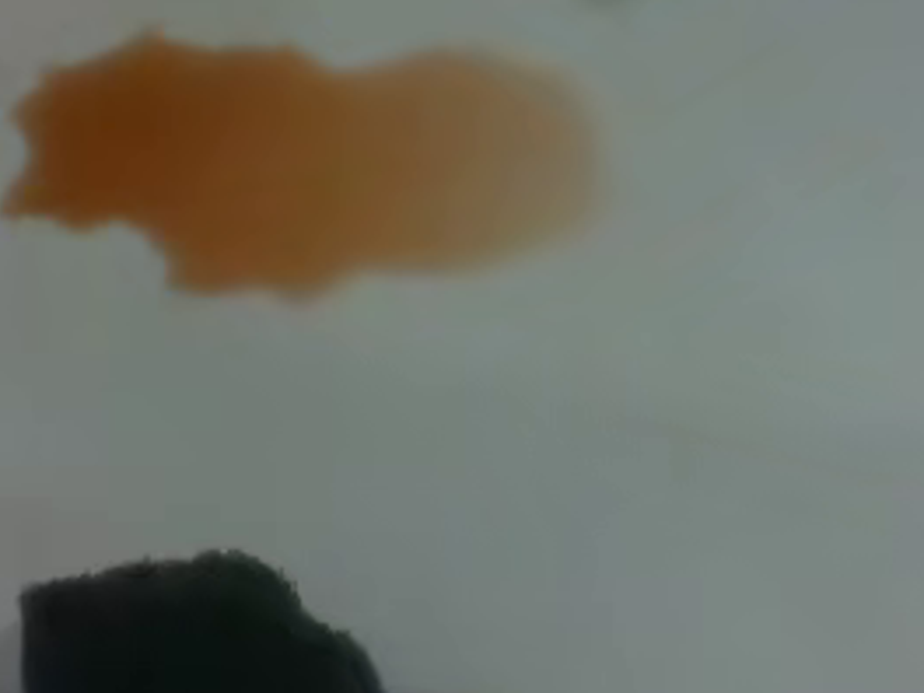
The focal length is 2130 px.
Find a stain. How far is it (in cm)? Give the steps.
Position in the image: (278, 173)
Edge pixels: (28, 157), (598, 183)
Size in the image = sqrt((598 - 28)^2 + (183 - 157)^2) = 571 px
Real size: about 7.9 cm
Distance from the camera = focal length * real size / size in the image = 2130 * 7.9 / 571 = 29.5 cm
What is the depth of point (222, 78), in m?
0.299
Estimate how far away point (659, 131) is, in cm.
30.6
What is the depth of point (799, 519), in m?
0.278
